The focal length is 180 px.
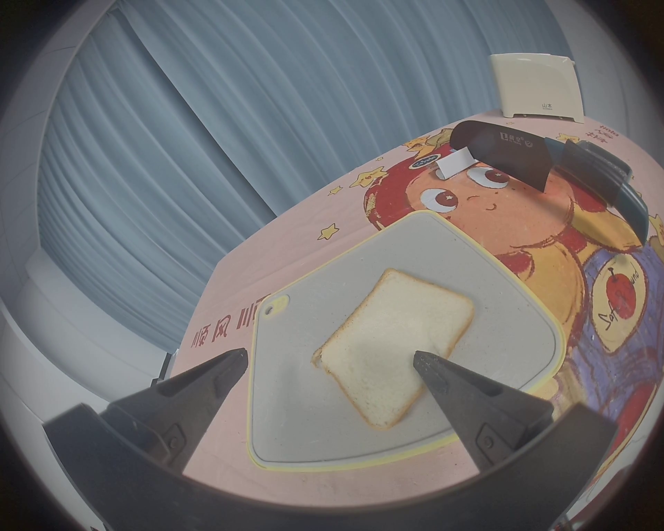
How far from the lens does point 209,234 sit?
982mm

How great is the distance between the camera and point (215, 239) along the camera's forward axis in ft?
3.332

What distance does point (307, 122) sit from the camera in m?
0.689

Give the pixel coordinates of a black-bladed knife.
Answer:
(509, 146)

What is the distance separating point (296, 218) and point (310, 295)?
24.6cm

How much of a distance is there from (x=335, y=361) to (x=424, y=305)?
76 millimetres

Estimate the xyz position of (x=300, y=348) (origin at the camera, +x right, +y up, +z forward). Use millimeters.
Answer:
(-29, -78, 157)

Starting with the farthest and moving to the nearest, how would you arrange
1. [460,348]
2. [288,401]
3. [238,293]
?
[238,293]
[288,401]
[460,348]

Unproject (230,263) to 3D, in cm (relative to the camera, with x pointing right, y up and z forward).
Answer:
(-27.9, 0.6, 45.4)

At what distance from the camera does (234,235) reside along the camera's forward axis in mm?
1008

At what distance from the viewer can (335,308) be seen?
168 mm

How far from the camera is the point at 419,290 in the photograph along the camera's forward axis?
126mm

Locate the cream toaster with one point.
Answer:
(536,84)

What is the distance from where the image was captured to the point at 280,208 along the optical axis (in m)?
0.912

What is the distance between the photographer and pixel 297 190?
890 mm

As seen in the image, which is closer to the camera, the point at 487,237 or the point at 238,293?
the point at 487,237

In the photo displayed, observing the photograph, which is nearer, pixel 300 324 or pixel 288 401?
pixel 288 401

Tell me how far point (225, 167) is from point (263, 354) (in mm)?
934

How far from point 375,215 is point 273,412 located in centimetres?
25.4
